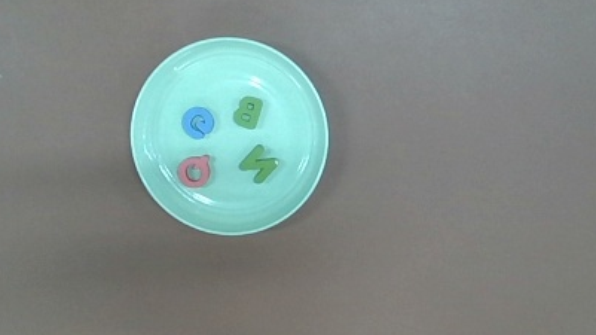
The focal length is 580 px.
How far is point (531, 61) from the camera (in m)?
0.58
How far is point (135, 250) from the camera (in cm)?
62.2
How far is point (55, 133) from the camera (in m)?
0.60
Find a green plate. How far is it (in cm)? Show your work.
Position in the image: (228, 125)
Edge pixels: (229, 37), (229, 234)
Size in the image = 234 - 37 = 197 px
True size ≈ 19.8 cm
Depth = focal length × true size / size in the image = 580 × 19.8 / 197 = 58.3 cm
